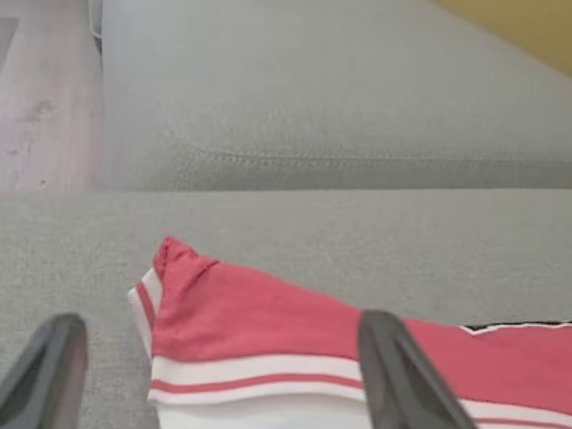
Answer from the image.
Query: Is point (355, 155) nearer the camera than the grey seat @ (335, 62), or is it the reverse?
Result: Point (355, 155).
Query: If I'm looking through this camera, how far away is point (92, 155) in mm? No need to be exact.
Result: 1344 millimetres.
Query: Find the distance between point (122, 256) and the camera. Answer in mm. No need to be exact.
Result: 334 millimetres.
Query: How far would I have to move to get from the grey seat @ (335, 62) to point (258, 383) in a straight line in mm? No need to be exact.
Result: 570 millimetres.
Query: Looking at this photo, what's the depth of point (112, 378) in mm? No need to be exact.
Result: 253 millimetres.
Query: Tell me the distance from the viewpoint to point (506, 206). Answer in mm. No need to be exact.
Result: 453 millimetres.
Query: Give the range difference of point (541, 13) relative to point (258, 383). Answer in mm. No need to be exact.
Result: 824 millimetres.
